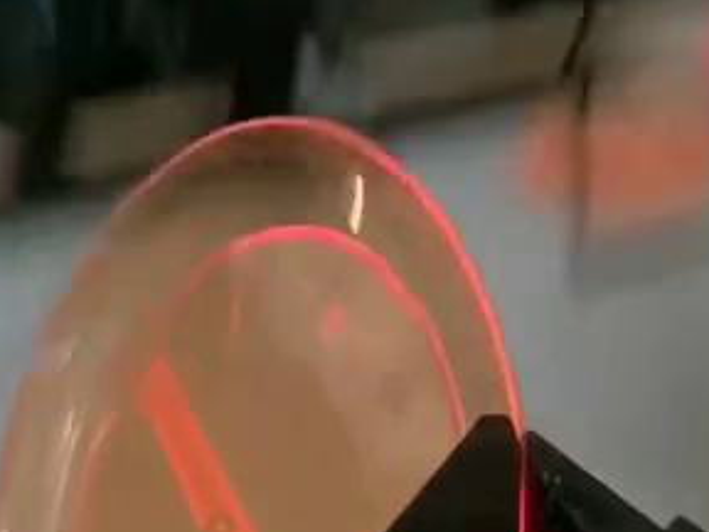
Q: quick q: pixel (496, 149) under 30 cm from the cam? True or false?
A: False
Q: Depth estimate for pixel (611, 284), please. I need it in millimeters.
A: ~406 mm
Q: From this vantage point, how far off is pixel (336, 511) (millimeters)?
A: ~144 mm
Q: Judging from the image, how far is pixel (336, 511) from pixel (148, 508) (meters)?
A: ~0.045 m
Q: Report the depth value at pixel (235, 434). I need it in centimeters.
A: ~16.0 cm
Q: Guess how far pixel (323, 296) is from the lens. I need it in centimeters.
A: ~15.8 cm
